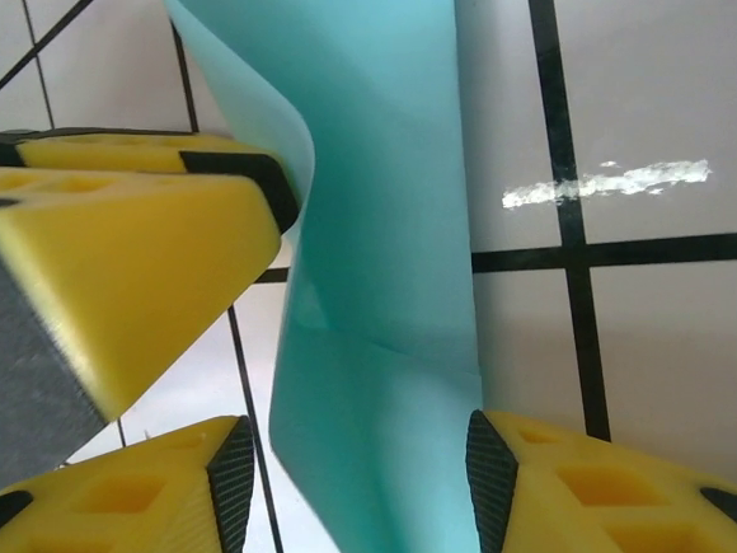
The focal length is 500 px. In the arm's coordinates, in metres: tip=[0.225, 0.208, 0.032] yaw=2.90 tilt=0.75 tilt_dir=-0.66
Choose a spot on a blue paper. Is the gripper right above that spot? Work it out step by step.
Blue paper: at (337, 33)
Where the gripper would land: (413, 405)
Error right in the picture ~ -0.017 m
Error up in the picture ~ 0.076 m
Picture right, in the arm's axes = (cos(yaw), sin(yaw)) = (cos(2.90), sin(2.90)) = (-0.971, 0.239)
Picture up, in the arm's axes = (-sin(yaw), cos(yaw)) = (-0.239, -0.971)
Move = error right * picture right + error up * picture up = -0.017 * (-0.971, 0.239) + 0.076 * (-0.239, -0.971) = (-0.002, -0.078) m
New position = tip + move = (0.225, 0.208) + (-0.002, -0.078) = (0.223, 0.130) m
Length of the move = sqrt((-0.002)**2 + (-0.078)**2) = 0.078 m
Lined up (within 0.02 m)? 0.078 >= 0.02, so no
